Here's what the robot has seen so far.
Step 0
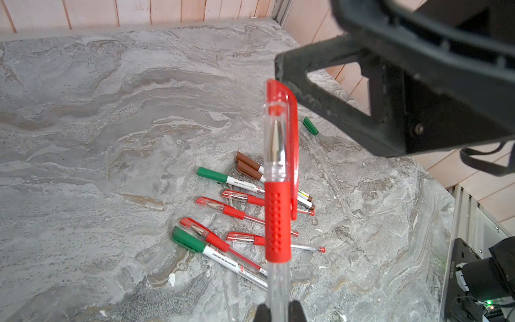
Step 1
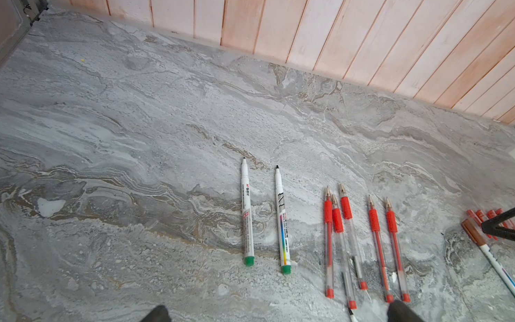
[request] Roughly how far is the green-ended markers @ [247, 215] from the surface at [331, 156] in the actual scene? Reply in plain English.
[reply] Roughly 0.175 m.
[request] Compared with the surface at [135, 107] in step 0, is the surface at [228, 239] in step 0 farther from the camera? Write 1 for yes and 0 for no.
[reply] 0
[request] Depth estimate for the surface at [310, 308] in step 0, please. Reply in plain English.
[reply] The depth is 0.284 m.
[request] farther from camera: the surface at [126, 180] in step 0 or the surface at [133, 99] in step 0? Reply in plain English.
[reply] The surface at [133, 99] in step 0 sits farther back.
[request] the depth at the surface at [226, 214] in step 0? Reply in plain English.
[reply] 0.320 m.
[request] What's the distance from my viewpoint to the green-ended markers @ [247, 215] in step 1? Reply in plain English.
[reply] Around 0.268 m.
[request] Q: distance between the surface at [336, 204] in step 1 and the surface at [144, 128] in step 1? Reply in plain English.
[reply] 0.268 m
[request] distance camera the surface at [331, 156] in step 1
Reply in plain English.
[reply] The camera is 0.366 m from the surface at [331, 156] in step 1.
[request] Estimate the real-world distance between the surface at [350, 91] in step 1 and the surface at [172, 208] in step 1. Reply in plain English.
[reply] 0.409 m
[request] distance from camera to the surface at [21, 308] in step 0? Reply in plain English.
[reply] The camera is 0.206 m from the surface at [21, 308] in step 0.
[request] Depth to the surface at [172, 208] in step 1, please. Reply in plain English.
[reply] It's 0.263 m away.
